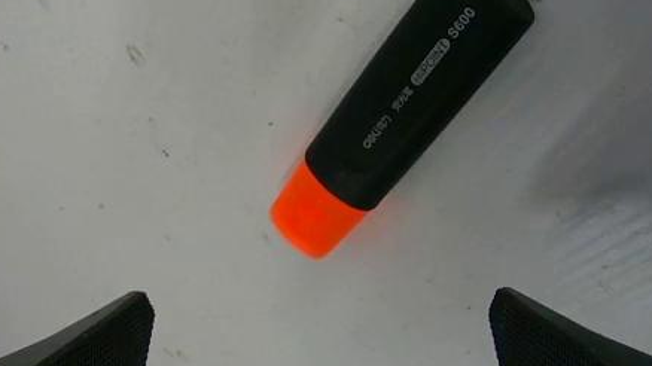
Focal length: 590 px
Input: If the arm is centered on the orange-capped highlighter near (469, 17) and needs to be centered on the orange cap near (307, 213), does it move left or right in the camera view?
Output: left
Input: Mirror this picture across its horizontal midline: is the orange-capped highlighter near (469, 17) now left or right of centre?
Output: right
